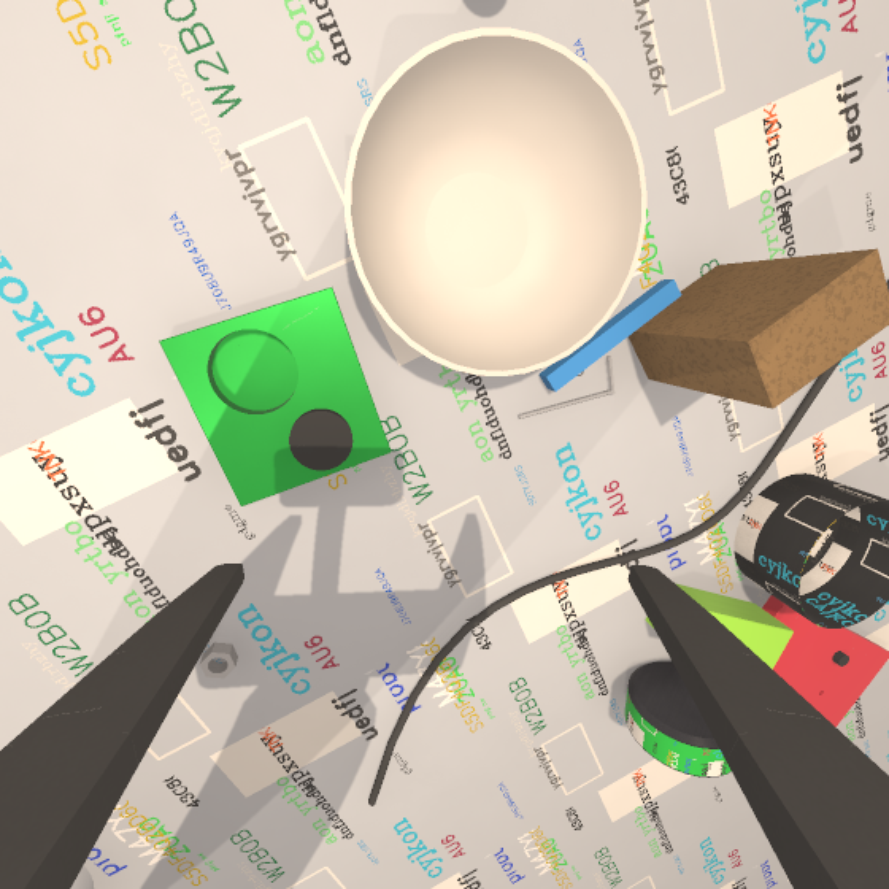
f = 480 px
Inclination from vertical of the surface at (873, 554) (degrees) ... 1
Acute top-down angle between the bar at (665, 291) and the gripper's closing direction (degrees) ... 36
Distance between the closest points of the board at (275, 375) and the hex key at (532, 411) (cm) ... 8.9
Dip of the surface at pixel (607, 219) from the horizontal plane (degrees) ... 61
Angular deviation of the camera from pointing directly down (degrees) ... 21
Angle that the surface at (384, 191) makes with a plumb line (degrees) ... 43
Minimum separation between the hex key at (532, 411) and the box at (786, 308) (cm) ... 1.7
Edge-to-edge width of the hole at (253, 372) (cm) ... 4.7
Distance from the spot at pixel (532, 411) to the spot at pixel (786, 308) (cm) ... 14.7
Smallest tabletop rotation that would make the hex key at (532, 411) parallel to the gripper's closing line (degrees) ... 13
